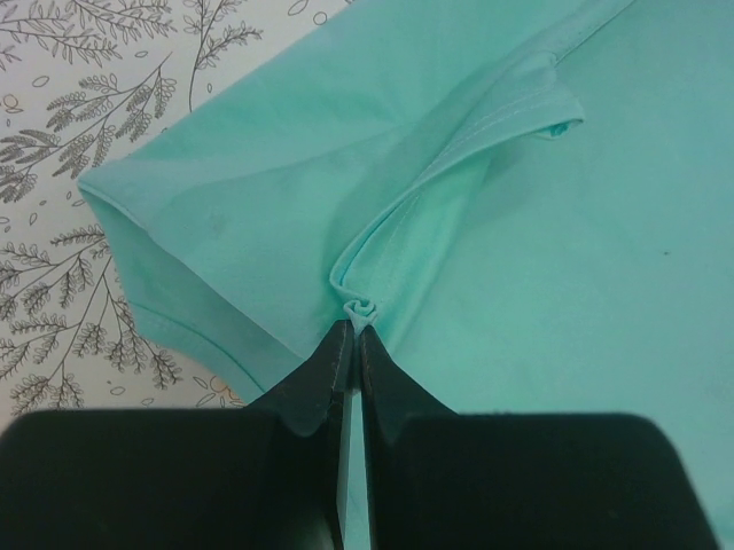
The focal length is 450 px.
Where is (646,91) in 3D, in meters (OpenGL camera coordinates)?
(0.145, 0.094, -0.223)

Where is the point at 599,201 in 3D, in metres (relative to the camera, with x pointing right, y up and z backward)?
(0.123, 0.040, -0.227)

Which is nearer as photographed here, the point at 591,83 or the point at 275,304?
the point at 275,304

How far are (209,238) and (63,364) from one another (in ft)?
0.332

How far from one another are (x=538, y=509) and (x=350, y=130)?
0.635 feet

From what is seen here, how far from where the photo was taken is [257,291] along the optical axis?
19.5 centimetres

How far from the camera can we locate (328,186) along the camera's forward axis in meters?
0.200

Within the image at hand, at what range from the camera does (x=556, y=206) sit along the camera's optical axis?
0.226 m

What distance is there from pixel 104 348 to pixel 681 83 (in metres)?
0.316

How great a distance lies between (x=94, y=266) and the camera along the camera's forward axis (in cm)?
21.4

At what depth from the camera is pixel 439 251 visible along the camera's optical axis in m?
0.206

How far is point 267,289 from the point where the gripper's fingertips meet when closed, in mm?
60

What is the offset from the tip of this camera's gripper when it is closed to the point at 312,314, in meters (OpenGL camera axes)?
(-0.018, 0.003, -0.041)

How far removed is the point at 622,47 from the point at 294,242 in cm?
18.8

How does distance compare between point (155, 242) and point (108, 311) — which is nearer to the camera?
point (155, 242)

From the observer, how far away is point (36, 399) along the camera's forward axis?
8.60 inches

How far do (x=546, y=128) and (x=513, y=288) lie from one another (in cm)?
8.2

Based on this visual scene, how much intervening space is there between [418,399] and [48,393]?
0.702ft

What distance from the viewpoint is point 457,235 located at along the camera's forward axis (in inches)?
8.77

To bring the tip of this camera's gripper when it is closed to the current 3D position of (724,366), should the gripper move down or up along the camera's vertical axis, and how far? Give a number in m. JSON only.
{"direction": "down", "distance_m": 0.029}

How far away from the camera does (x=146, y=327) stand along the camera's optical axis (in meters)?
0.213

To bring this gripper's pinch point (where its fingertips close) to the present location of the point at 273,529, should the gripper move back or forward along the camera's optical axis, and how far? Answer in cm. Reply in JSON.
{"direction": "back", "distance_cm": 11.3}

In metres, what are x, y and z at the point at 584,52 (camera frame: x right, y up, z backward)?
(0.111, 0.112, -0.219)

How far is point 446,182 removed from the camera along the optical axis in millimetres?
198

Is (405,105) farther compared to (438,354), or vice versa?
(438,354)
